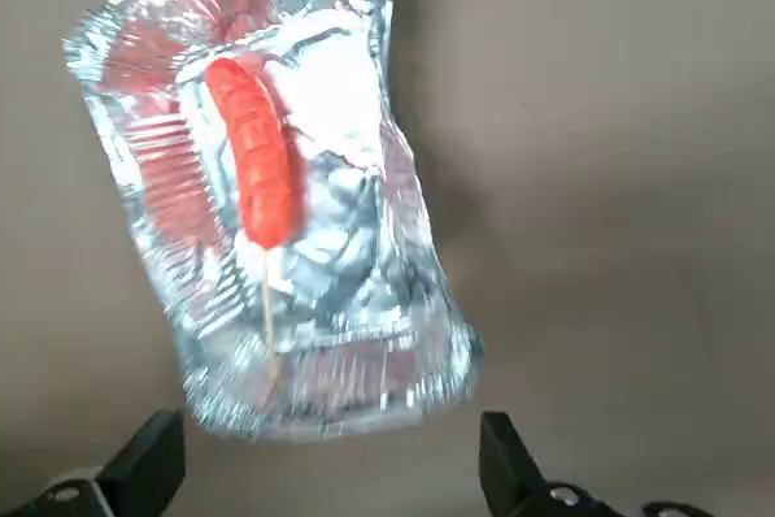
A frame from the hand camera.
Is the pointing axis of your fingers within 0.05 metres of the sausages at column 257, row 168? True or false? False
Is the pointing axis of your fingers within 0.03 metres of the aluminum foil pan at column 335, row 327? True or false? True
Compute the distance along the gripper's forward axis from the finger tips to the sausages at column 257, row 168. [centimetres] The forward offset of the sausages at column 257, row 168 from the gripper's fingertips along the tool axis is 11.6 centimetres.
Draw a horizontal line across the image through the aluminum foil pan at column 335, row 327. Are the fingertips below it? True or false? True.
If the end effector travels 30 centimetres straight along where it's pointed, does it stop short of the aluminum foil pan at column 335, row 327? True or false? False
